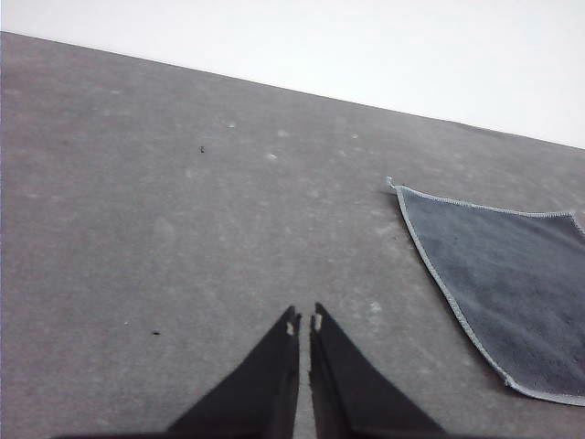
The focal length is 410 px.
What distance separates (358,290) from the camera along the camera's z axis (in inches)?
12.55

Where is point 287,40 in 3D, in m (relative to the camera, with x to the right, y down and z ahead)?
(-0.027, -0.283, 0.662)

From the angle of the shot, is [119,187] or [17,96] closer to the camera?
[119,187]

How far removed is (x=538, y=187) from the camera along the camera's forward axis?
0.60 meters

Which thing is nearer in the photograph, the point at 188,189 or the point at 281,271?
the point at 281,271

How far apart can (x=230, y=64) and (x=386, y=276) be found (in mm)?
483

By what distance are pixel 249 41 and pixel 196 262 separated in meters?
0.47

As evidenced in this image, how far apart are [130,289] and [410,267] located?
0.22 m

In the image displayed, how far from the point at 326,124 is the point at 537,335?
0.40 metres

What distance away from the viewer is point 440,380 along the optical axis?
26.4 cm

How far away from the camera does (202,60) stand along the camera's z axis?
66.6 centimetres

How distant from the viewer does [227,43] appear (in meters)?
0.65

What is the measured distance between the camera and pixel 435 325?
306 millimetres

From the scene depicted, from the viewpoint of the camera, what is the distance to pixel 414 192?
469 millimetres

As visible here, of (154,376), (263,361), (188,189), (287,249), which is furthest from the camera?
(188,189)

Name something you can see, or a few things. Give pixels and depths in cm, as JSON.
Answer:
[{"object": "cloth", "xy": [512, 284], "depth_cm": 37.0}]

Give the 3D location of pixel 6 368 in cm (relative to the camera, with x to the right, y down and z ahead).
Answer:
(-14.7, 7.4, 20.5)

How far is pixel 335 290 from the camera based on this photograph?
31.3cm
